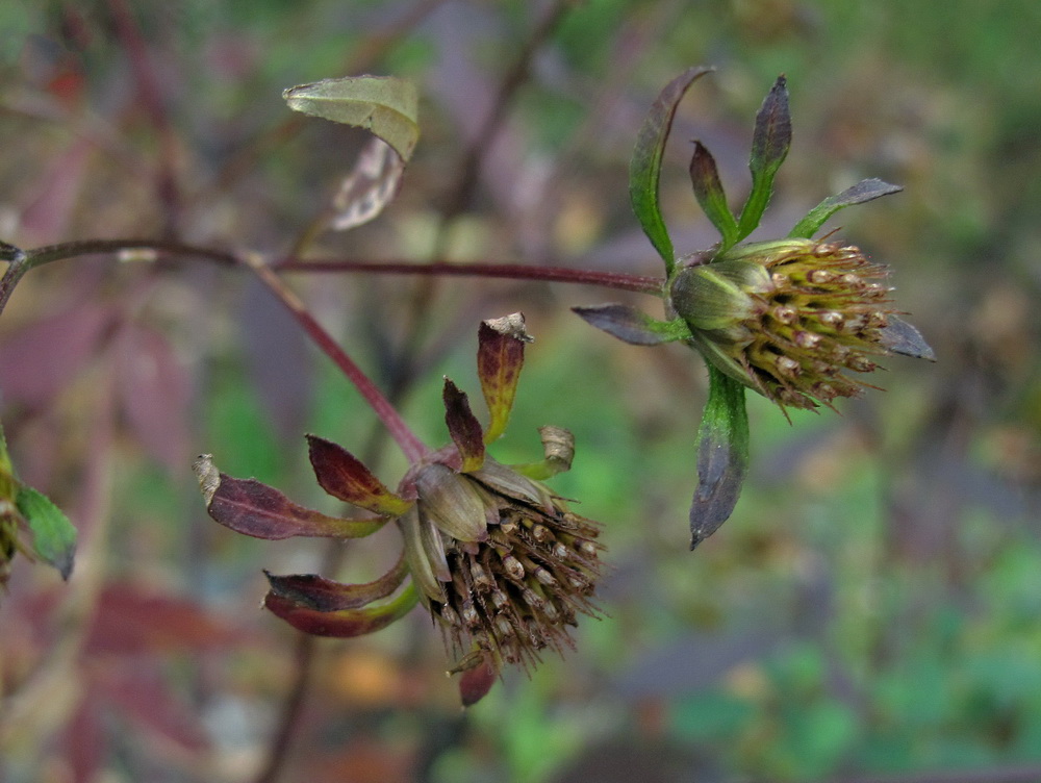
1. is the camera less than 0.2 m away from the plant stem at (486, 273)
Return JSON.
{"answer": true}
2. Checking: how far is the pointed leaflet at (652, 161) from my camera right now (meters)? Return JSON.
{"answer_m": 0.104}
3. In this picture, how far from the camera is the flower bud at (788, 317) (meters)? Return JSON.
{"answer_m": 0.107}
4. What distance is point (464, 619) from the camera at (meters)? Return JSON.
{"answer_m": 0.106}
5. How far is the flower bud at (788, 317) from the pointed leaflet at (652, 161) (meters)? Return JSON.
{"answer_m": 0.015}
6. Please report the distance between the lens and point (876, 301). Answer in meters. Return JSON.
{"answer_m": 0.108}
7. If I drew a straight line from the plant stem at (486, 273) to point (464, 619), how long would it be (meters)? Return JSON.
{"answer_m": 0.025}
